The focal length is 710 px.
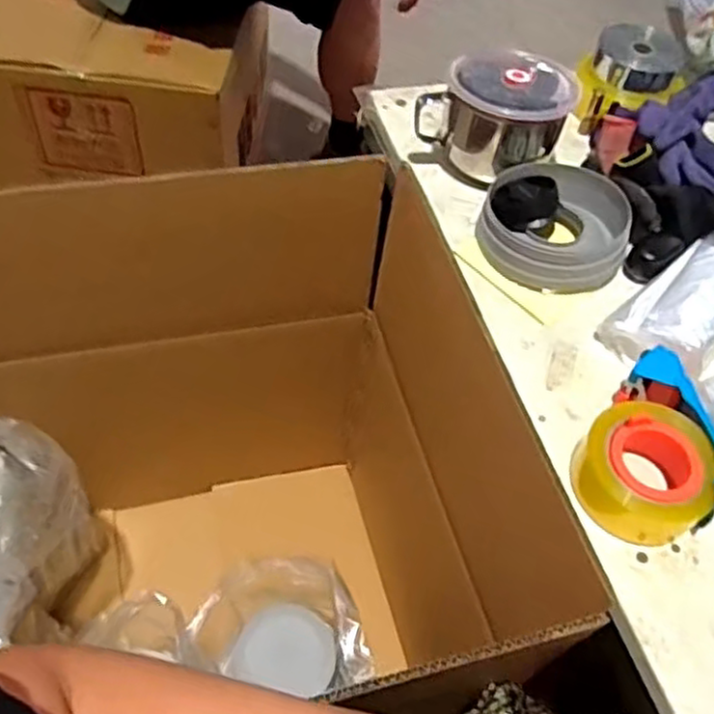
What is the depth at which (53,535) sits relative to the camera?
801mm

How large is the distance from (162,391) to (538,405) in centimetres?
76.1

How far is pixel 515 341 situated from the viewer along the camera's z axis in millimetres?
709

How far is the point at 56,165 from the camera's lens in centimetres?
132.2

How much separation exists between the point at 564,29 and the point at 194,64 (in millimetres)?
1481

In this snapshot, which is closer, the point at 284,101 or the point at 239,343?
the point at 239,343

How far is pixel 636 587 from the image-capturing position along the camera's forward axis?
568 mm

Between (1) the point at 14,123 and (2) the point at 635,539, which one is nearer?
(2) the point at 635,539

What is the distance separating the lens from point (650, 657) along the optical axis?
0.535m

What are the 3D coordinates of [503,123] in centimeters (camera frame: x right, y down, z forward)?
(16.1, -25.7, 78.7)

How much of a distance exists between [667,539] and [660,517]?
34mm

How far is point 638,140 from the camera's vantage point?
2.720 ft

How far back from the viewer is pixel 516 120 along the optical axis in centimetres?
78.3

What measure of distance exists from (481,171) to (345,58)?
0.753 meters

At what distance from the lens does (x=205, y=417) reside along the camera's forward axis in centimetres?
124.7

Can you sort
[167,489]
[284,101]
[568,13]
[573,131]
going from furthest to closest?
[568,13] > [284,101] > [167,489] > [573,131]

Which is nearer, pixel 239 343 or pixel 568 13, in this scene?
pixel 239 343

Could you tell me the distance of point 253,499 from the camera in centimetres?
119.7

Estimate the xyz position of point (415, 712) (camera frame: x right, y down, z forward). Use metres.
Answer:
(0.050, 0.302, 0.607)

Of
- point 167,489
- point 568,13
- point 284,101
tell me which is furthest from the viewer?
point 568,13

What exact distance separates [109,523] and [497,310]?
756 millimetres

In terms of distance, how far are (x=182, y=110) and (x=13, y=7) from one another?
13.12 inches

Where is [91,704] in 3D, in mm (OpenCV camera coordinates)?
(-120, 157, 322)
